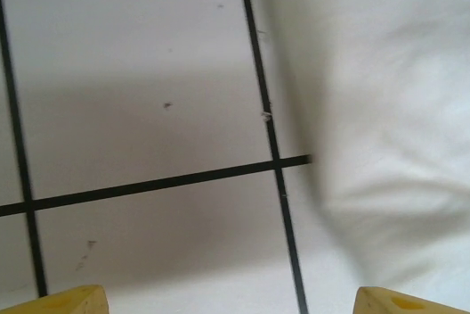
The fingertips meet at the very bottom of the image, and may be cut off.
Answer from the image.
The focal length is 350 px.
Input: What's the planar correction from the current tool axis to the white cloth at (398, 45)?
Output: The gripper should go 7.9 centimetres right and 5.4 centimetres up.
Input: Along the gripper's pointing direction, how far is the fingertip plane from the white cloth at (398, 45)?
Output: 10.5 centimetres or so.
